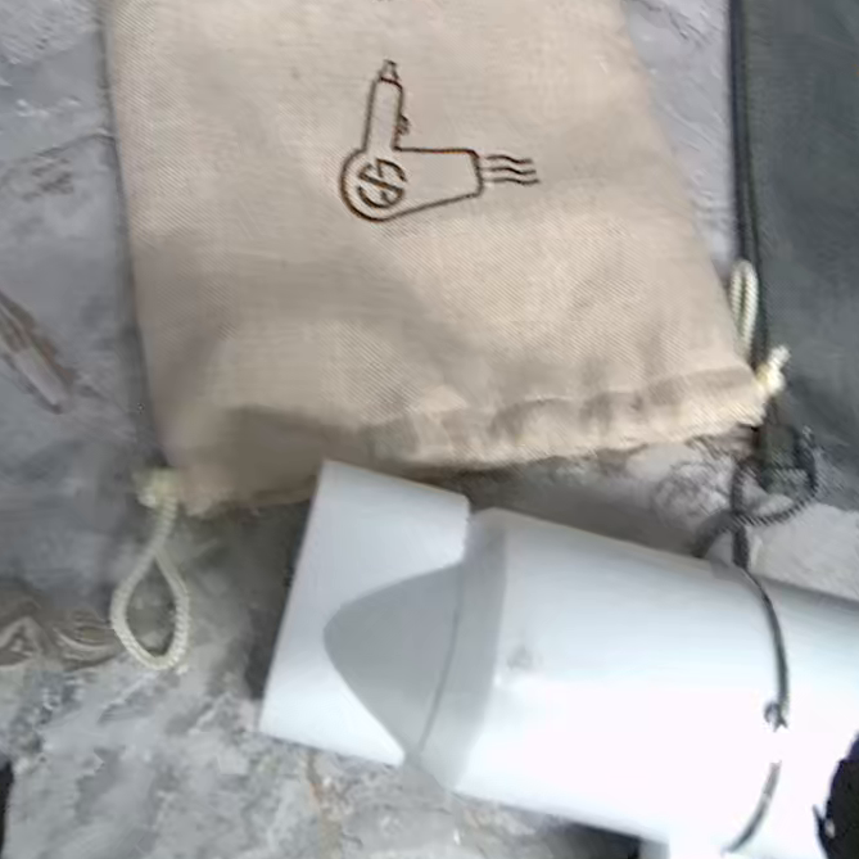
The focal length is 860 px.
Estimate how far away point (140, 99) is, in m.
0.299
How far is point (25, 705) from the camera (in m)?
0.228
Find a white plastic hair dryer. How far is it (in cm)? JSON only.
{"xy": [636, 691], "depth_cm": 19.9}
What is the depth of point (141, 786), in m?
0.226
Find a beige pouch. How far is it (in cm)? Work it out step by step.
Position in the image: (421, 263)
Edge pixels: (126, 194), (651, 115)
Span in pixels = √((651 - 126)² + (194 - 115)²) = 531 px
Actual span ≈ 20.1 cm
Distance = focal length · actual span / span in pixels = 860 · 20.1 / 531 = 32.6 cm
